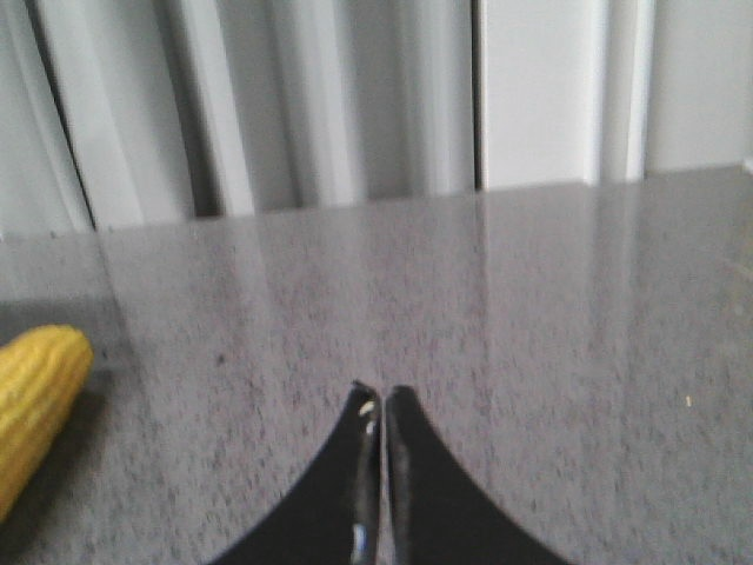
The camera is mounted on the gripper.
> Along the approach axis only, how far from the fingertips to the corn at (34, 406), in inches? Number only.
5
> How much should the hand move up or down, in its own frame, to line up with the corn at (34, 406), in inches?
down by 3
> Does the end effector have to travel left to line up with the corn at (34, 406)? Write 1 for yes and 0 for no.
1
